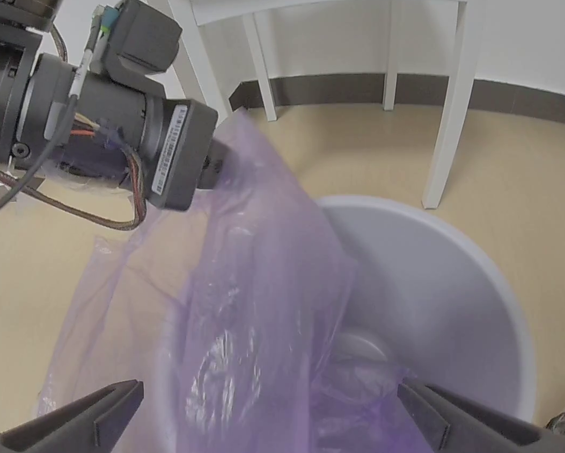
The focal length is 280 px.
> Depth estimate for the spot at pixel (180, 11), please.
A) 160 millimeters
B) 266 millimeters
B) 266 millimeters
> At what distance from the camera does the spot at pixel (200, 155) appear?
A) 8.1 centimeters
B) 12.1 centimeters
B) 12.1 centimeters
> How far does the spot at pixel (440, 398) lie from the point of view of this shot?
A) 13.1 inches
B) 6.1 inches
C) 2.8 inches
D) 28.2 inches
C) 2.8 inches
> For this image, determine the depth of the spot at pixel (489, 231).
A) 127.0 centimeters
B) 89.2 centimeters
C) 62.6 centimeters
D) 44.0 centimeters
D) 44.0 centimeters
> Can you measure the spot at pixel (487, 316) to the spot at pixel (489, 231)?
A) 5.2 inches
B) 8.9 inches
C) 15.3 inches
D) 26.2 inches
C) 15.3 inches
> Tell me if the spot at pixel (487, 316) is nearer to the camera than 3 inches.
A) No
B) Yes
A) No
